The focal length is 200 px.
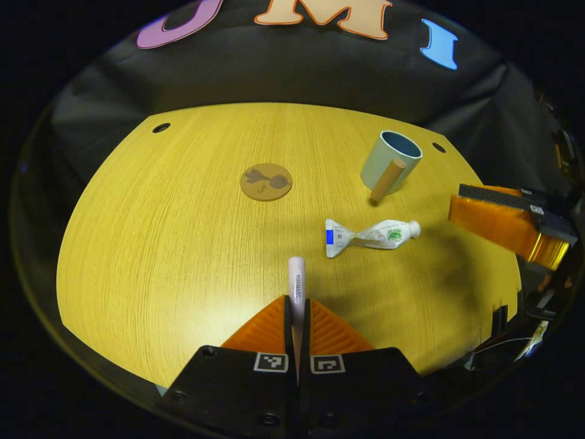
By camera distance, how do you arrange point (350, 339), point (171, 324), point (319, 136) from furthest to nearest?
1. point (319, 136)
2. point (171, 324)
3. point (350, 339)

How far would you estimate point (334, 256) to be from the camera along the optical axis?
23.8 cm

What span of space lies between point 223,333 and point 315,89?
2.134ft

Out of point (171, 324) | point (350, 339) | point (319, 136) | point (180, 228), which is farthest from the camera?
point (319, 136)

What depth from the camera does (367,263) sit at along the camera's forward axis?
0.240 m

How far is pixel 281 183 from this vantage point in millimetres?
298

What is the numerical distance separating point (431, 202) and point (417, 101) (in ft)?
1.434

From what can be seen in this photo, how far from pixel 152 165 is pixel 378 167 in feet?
1.371

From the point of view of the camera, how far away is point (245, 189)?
28.4 cm

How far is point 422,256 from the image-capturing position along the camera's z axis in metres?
0.253

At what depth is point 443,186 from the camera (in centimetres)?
35.5

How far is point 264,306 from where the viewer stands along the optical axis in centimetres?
20.1

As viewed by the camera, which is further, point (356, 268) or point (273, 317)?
point (356, 268)

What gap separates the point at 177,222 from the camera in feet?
0.807

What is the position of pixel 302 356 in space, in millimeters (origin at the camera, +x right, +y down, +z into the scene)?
(4, 74, 71)

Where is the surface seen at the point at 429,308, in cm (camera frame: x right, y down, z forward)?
(20.1, 14.9, 20.5)

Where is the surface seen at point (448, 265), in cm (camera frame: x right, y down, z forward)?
(26.6, 8.9, 24.7)

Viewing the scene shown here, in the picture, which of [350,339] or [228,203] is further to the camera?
[228,203]

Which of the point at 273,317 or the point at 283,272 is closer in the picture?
the point at 273,317

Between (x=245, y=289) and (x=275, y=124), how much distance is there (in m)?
0.392

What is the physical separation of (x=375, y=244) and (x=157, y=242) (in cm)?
30.6

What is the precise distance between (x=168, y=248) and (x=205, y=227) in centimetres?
6.3

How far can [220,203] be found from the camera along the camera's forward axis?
270 mm
